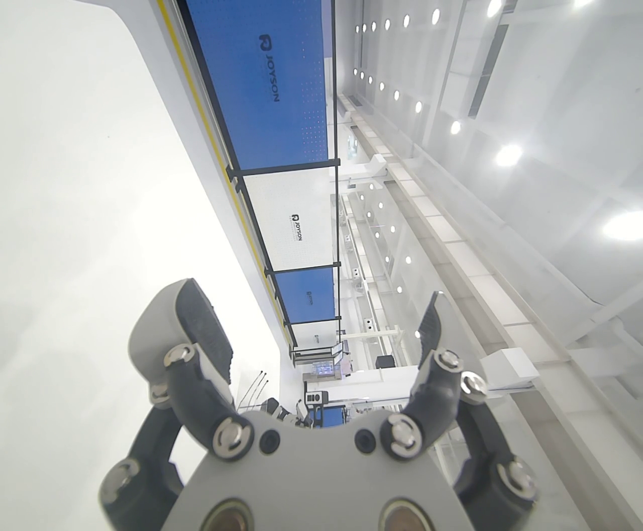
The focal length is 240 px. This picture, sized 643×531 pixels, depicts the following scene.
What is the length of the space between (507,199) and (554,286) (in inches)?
46.27

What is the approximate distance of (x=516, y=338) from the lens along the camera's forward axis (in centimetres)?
288.3

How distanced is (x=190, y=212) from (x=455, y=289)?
14.513 ft

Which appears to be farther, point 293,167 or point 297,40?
point 293,167

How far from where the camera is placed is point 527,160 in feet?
8.197

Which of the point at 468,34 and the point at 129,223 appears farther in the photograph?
the point at 468,34

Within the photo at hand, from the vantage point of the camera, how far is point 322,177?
85.73 inches

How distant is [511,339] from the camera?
290.2cm

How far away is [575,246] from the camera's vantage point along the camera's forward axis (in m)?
2.222

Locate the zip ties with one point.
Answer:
[261, 372]

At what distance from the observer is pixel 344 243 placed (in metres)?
6.056

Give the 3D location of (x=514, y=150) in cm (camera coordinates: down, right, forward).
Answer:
(-154.4, 234.9, 263.3)

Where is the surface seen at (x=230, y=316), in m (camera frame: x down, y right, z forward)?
(0.086, -0.203, 0.542)

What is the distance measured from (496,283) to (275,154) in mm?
3484

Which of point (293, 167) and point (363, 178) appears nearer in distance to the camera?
point (293, 167)

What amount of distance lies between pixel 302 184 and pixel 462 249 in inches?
117.54

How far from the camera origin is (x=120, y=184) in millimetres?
265

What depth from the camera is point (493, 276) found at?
338.1 cm
